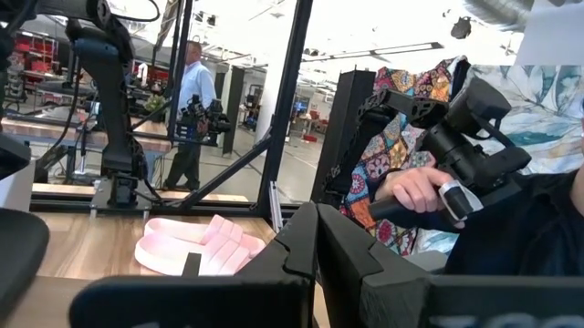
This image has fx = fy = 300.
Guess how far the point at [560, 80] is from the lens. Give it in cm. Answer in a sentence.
I'd say 160.4 cm.

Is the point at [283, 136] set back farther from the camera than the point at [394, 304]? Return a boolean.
true

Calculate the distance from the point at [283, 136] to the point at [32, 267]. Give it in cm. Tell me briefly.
~65.1 cm

